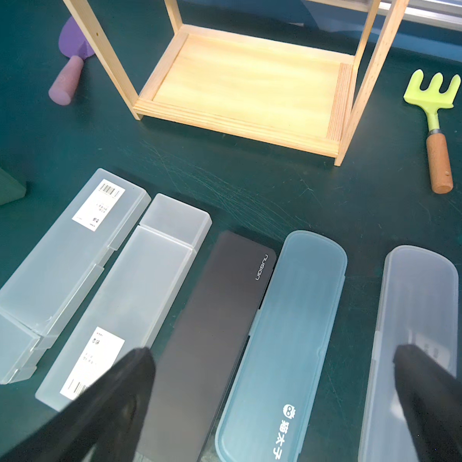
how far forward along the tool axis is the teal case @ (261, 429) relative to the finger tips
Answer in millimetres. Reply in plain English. Measured along the approach axis, the fingertips are short of the teal case @ (261, 429) by 69 mm.
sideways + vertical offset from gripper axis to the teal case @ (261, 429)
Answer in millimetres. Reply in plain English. The alignment correction needed for the teal case @ (261, 429) in the tool frame is 6 mm to the left and 176 mm down.
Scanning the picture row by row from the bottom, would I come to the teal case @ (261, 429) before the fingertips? Yes.
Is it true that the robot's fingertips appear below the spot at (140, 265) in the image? Yes.
